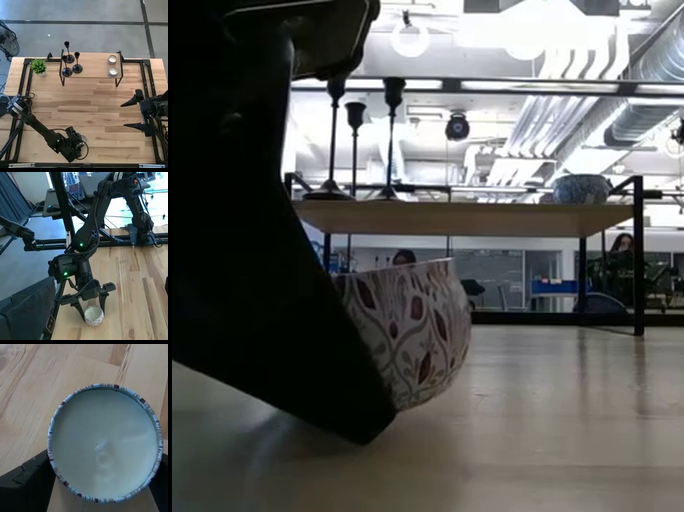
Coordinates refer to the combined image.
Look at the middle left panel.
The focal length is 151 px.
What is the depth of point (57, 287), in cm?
62.6
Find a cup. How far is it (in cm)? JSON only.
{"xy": [92, 314], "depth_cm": 49.2}
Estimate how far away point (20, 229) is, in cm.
75.0
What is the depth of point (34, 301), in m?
0.08
